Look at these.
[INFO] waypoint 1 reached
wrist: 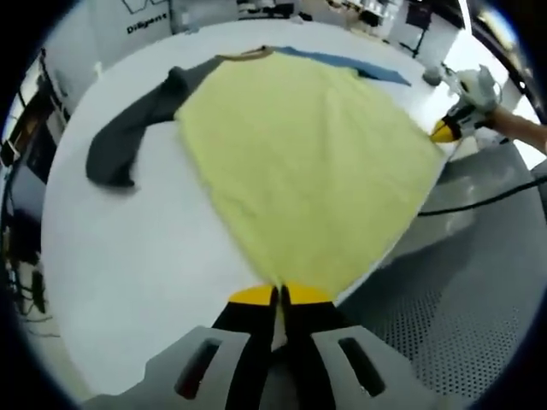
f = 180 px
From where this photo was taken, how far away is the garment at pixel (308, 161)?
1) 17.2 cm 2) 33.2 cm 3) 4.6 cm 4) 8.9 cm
1) 17.2 cm
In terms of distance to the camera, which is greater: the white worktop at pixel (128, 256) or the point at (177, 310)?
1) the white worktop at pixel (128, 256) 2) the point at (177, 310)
1) the white worktop at pixel (128, 256)
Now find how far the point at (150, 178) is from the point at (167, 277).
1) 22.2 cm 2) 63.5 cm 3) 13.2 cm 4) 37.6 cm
3) 13.2 cm
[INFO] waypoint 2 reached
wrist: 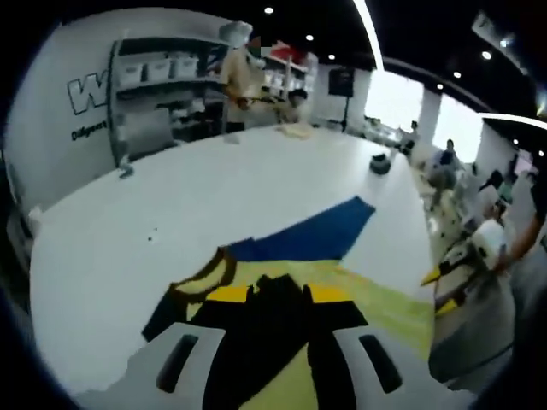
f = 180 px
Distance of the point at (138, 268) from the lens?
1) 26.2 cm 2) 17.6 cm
1) 26.2 cm
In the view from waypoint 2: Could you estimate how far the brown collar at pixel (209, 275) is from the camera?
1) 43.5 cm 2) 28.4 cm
2) 28.4 cm
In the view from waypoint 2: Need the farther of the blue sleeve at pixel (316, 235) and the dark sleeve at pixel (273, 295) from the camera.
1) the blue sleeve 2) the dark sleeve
1) the blue sleeve
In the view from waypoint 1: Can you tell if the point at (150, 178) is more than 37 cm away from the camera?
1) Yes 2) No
2) No
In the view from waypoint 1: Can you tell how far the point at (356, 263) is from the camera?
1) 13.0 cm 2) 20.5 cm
1) 13.0 cm
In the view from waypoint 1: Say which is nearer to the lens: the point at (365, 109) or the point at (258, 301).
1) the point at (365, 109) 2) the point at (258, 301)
2) the point at (258, 301)
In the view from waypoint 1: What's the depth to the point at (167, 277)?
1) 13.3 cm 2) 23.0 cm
1) 13.3 cm
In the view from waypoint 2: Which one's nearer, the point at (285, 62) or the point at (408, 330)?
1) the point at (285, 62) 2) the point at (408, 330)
2) the point at (408, 330)
